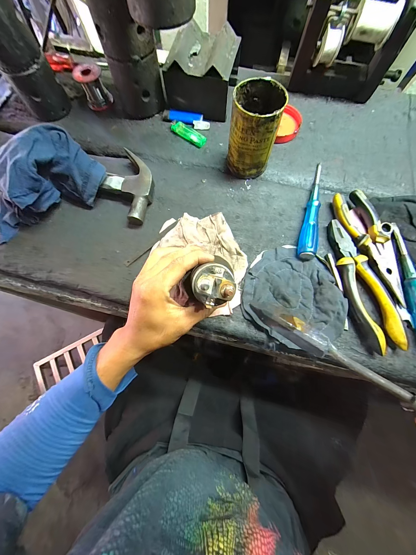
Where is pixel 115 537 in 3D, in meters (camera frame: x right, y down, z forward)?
(-0.087, 0.244, 0.196)

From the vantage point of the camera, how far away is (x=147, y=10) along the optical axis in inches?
10.28

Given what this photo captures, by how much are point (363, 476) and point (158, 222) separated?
1.462 meters

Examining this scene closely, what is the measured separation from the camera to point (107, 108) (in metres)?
0.450

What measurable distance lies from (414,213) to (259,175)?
260mm

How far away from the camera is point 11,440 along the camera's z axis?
9.13 inches

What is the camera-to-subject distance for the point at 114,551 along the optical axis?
0.187 metres

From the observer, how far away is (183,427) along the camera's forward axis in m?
0.397

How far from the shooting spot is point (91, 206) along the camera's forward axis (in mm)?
381

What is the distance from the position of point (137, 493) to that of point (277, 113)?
0.502 m

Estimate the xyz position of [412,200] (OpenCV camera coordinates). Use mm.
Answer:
(350, -132, 356)

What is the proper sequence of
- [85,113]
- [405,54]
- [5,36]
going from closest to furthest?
1. [5,36]
2. [85,113]
3. [405,54]

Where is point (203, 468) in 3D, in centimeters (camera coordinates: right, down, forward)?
(-0.6, 28.4, 31.1)

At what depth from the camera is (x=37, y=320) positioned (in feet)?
3.899

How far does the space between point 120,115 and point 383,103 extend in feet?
1.815

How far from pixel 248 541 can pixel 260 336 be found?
9.07 inches

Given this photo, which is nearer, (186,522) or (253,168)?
(186,522)

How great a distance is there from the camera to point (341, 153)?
401 mm

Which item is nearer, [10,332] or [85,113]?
[85,113]

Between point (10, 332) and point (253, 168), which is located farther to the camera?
point (10, 332)

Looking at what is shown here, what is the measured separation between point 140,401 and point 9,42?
0.661 meters

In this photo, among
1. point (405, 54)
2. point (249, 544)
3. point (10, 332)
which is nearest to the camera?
point (249, 544)

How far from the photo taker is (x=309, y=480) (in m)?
0.409
